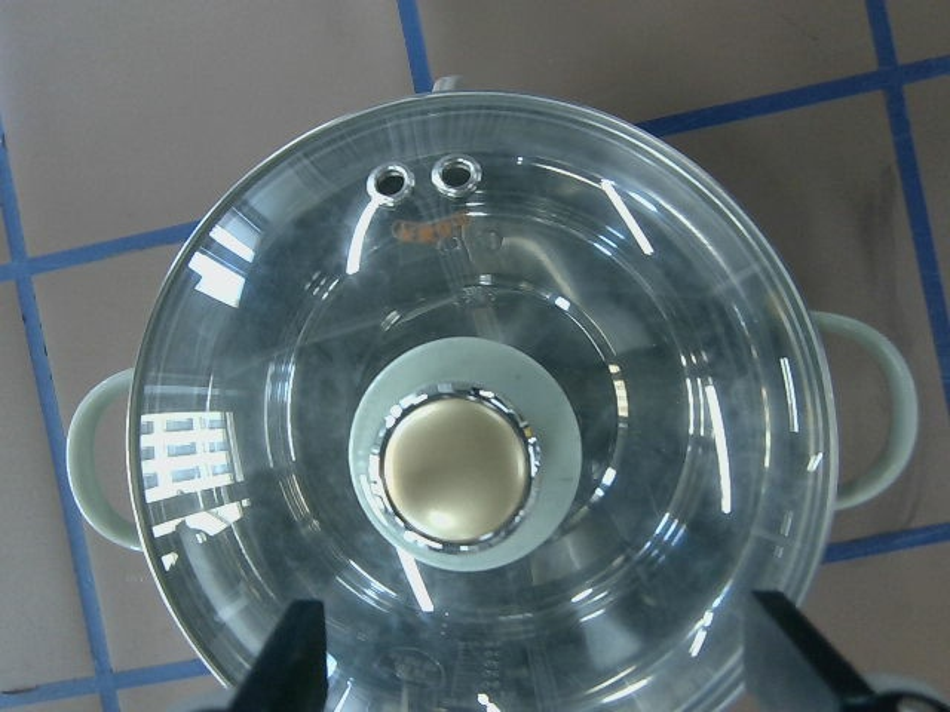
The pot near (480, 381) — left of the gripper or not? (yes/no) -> yes
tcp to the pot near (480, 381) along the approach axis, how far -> The pot near (480, 381) is 4.1 centimeters ahead.
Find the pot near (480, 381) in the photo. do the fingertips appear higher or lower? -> In the photo, the fingertips appear lower than the pot near (480, 381).
